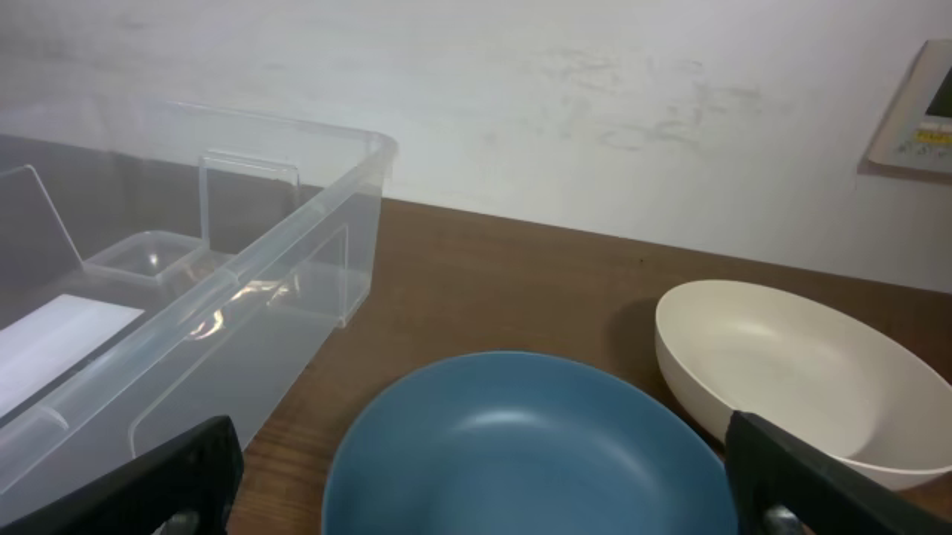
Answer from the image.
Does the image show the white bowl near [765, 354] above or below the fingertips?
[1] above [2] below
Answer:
[1] above
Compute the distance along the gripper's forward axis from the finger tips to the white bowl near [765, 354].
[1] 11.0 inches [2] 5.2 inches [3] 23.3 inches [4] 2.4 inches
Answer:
[1] 11.0 inches
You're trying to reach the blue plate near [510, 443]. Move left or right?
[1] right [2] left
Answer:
[1] right
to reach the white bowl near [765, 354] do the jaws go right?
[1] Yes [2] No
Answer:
[1] Yes
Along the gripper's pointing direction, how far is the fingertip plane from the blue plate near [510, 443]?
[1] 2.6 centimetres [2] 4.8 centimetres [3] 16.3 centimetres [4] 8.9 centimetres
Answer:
[3] 16.3 centimetres
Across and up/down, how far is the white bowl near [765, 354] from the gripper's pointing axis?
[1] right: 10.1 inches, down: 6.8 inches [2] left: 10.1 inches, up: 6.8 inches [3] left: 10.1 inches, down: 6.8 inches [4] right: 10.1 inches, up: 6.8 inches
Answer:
[1] right: 10.1 inches, down: 6.8 inches
